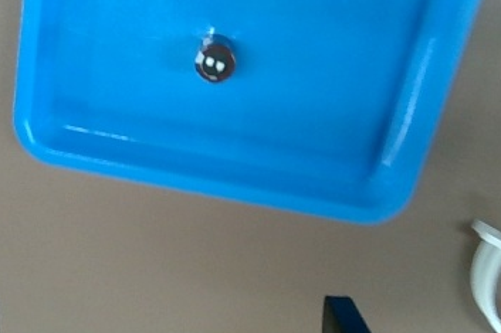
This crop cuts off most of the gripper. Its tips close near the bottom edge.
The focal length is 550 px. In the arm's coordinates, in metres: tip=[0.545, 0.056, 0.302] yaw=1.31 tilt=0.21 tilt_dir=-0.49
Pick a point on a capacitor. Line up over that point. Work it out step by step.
Capacitor: pixel (216, 57)
Going straight down, the gripper lands at: (199, 89)
Error right in the picture ~ 0.016 m
Error up in the picture ~ 0.034 m
Picture right, in the arm's axes = (cos(yaw), sin(yaw)) = (cos(1.31), sin(1.31)) = (0.258, 0.966)
Picture up, in the arm's axes = (-sin(yaw), cos(yaw)) = (-0.966, 0.258)
Move = error right * picture right + error up * picture up = 0.016 * (0.258, 0.966) + 0.034 * (-0.966, 0.258) = (-0.029, 0.024) m
Target = tip + move = (0.545, 0.056) + (-0.029, 0.024) = (0.516, 0.080) m
Distance to move = sqrt((-0.029)**2 + 0.024**2) = 0.038 m
Lined up already (within 0.02 m)? 0.038 >= 0.02, so no
